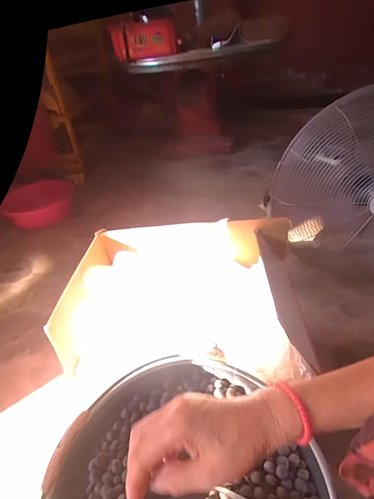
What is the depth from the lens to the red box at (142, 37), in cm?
160.8
